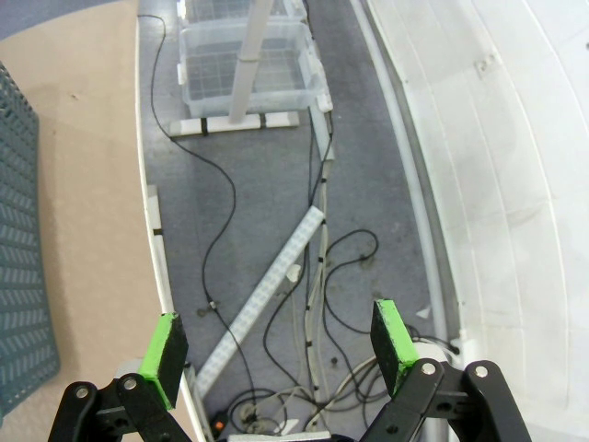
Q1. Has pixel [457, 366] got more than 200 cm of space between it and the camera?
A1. No.

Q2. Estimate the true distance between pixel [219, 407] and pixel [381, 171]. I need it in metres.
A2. Estimated: 1.131 m.

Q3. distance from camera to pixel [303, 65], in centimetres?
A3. Estimated at 130.1 cm.

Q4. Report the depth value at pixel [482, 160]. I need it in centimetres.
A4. The camera is 103.3 cm from pixel [482, 160].

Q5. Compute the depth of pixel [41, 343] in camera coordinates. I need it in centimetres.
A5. It's roughly 21.8 cm from the lens.

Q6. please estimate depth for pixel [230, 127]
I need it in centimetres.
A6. I'd estimate 122.3 cm.

